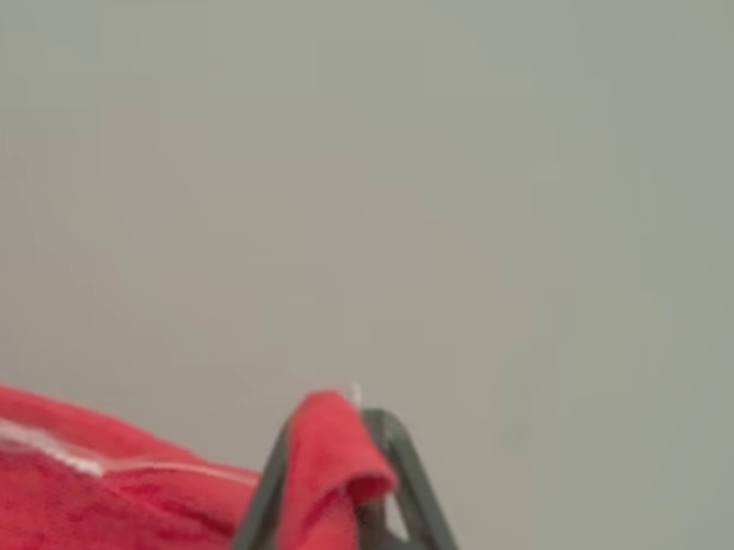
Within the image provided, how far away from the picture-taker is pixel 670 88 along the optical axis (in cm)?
35.3

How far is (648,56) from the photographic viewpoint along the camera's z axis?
35.4cm

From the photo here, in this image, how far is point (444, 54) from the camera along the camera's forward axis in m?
0.367

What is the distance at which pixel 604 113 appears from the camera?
0.358m

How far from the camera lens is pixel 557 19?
0.358 m

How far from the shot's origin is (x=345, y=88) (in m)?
0.377

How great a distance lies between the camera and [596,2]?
1.166 feet

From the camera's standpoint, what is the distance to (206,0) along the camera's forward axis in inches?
15.08

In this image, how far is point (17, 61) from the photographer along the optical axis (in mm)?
400
